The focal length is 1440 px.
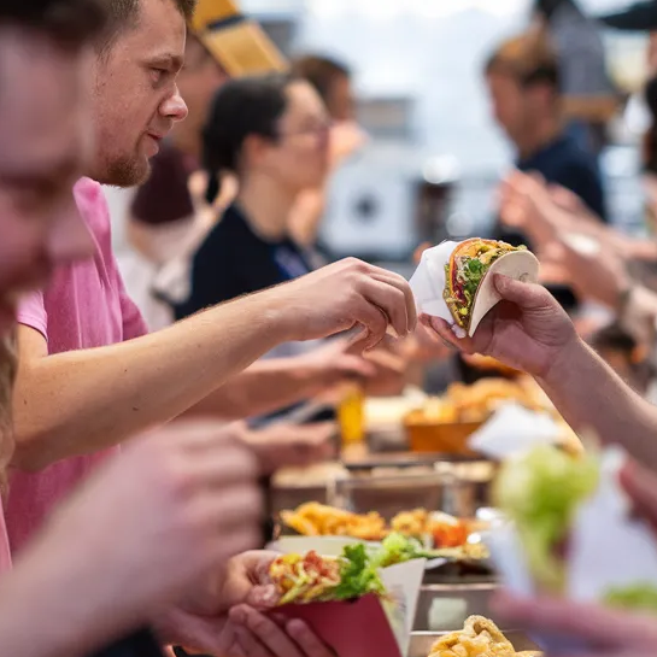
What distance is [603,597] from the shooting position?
1069 millimetres

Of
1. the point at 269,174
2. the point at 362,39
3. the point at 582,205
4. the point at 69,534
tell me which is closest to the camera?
the point at 69,534

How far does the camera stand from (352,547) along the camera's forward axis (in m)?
2.15

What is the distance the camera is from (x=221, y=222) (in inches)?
186

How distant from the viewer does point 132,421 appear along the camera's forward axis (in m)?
2.27

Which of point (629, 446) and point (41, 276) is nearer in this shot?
point (41, 276)

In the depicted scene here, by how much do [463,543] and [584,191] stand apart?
12.3 feet

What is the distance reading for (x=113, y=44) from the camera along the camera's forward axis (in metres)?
2.51

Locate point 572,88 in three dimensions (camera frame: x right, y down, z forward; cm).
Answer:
(133, -131, 772)

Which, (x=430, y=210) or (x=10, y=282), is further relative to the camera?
(x=430, y=210)

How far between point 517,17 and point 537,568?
8983 mm

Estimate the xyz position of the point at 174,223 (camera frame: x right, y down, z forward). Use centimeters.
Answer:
(-61, -42, 573)

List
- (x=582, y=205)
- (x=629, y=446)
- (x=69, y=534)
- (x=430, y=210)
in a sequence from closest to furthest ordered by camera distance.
(x=69, y=534), (x=629, y=446), (x=582, y=205), (x=430, y=210)

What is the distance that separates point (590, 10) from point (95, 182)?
736cm

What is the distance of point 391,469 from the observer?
389 cm

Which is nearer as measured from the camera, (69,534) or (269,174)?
(69,534)

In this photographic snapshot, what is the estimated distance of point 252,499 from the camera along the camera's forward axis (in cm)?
112

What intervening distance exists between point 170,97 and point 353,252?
592 cm

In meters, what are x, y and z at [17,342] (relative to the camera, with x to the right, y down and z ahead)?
(-0.43, 0.02, 2.03)

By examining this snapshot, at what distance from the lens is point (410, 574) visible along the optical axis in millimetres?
2290

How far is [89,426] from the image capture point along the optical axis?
2.23m

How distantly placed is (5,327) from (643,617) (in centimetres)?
56

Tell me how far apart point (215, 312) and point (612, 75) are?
697 centimetres
